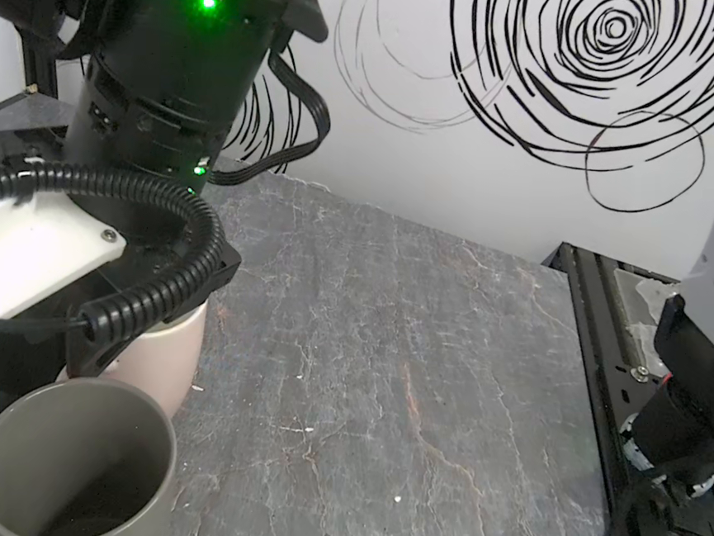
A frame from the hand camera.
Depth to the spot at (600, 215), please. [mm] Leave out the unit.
704
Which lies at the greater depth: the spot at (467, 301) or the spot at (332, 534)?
spot at (467, 301)
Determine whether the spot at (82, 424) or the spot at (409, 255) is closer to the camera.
spot at (82, 424)
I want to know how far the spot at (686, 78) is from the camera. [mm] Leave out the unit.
616
